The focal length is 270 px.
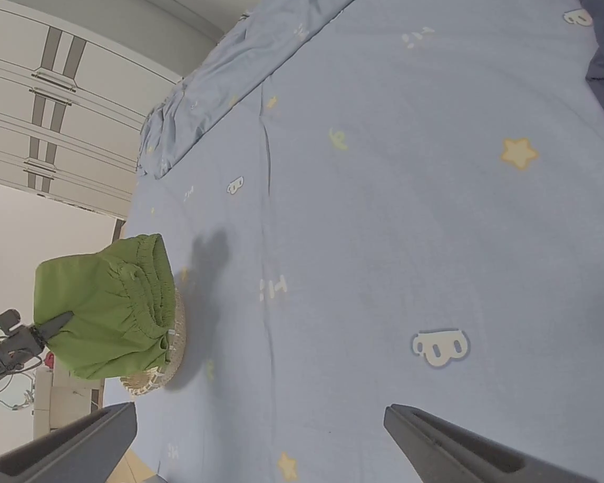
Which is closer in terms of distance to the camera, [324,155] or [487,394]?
[487,394]

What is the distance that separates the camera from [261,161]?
0.501 meters

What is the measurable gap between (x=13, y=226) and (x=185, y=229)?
3434 millimetres

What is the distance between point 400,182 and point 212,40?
165.4 cm

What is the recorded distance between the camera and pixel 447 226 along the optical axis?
259 millimetres

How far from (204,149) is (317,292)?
574 millimetres

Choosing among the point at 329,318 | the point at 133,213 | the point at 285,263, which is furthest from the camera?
the point at 133,213

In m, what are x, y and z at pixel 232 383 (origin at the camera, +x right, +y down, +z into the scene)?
(-0.104, 0.218, 0.376)

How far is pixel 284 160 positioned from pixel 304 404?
0.369 metres

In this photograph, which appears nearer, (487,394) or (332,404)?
(487,394)

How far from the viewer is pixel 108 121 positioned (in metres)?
1.230

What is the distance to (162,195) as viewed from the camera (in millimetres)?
866

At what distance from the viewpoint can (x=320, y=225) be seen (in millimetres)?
365

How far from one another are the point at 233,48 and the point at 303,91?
339 millimetres

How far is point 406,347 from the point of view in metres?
0.245

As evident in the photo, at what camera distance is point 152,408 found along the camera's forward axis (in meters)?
0.516

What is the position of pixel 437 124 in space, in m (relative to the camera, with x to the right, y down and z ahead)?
(0.157, -0.135, 0.295)

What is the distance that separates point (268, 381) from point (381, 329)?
17.1cm

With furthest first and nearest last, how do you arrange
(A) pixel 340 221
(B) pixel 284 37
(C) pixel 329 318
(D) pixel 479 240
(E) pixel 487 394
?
(B) pixel 284 37 > (A) pixel 340 221 > (C) pixel 329 318 > (D) pixel 479 240 > (E) pixel 487 394

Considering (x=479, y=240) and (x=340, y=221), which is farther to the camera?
(x=340, y=221)

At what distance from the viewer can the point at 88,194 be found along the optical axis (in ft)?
5.798

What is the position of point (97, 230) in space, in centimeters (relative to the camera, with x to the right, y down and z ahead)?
(-265.7, -21.0, 298.8)

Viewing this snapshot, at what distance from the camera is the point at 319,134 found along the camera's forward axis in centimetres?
42.0
